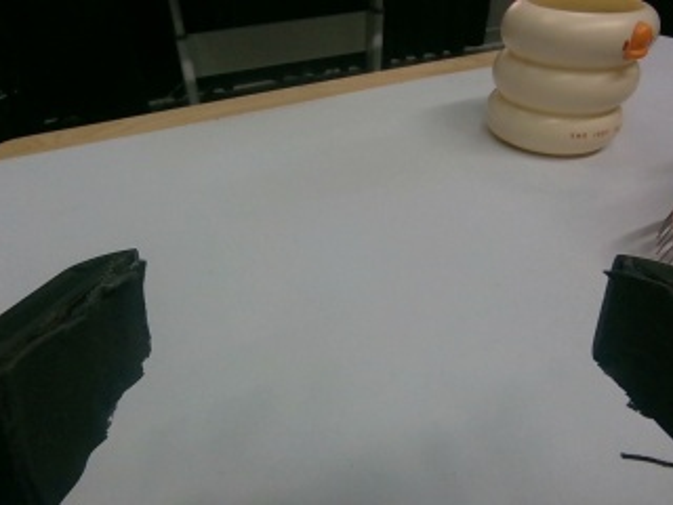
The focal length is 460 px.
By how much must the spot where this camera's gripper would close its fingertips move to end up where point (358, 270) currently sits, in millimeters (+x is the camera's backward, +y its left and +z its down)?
(-140, -5, 2)

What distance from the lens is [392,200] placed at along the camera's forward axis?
308mm

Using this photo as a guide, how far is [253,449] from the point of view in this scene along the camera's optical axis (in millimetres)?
174

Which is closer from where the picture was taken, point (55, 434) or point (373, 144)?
point (55, 434)

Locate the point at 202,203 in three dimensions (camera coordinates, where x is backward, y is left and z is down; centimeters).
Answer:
(-30.8, 9.1, -3.4)

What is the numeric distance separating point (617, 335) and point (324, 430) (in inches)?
4.83

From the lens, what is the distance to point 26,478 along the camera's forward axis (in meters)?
0.057

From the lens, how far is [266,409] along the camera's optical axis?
7.37 inches

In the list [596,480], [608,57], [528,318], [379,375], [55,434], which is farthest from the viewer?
[608,57]

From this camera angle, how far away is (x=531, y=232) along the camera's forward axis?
0.913ft

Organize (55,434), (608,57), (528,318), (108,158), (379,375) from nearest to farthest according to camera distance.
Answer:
(55,434)
(379,375)
(528,318)
(608,57)
(108,158)

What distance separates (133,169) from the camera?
0.346 m

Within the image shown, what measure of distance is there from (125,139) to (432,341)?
31.4cm

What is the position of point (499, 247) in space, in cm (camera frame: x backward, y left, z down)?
(-26.8, -9.5, -0.3)

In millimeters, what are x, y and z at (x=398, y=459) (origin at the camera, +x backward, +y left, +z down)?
(-170, -23, 77)

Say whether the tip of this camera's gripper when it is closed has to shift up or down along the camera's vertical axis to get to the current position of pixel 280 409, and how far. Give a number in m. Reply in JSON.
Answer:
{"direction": "down", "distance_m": 0.057}

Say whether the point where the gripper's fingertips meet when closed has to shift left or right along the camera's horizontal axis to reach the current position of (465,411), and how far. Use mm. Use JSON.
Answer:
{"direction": "right", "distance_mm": 45}

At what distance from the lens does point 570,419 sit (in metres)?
0.182

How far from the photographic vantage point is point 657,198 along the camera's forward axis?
1.007 ft

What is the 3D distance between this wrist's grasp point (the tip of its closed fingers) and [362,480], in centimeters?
9.1

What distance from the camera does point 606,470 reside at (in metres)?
0.167

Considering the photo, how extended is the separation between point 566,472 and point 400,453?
60mm

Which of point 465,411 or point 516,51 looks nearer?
point 465,411

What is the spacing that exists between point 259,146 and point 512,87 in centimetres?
19.9

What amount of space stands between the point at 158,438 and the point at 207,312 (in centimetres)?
6.8

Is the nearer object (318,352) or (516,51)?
(318,352)

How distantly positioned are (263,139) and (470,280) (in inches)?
8.63
